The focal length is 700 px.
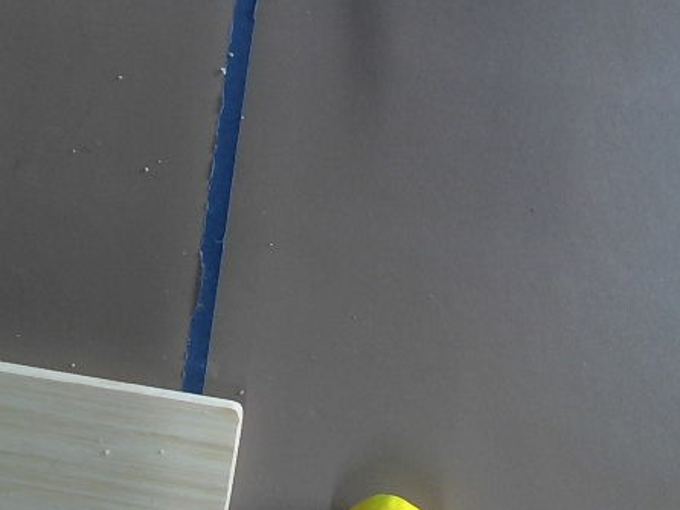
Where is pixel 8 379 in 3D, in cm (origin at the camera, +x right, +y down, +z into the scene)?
(-14.6, 5.5, 30.0)

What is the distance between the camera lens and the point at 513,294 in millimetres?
327

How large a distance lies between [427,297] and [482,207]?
1.88 inches

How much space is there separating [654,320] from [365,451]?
0.145m

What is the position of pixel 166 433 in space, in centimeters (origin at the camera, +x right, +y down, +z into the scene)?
(-7.7, 8.0, 30.7)

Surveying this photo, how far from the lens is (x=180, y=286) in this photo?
1.046ft

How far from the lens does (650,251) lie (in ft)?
1.087

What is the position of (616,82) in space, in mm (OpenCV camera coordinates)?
(125, -78, 331)

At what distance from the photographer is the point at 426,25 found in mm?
327

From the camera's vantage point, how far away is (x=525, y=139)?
32.8 cm

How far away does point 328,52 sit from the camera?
324 mm

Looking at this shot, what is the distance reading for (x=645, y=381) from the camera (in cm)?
33.0

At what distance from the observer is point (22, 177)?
316 millimetres

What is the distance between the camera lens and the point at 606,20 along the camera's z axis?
1.087ft

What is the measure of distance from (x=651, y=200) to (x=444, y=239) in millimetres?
96

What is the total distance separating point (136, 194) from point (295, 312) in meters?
0.091

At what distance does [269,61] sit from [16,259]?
5.78 inches

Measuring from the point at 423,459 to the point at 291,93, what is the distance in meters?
0.178
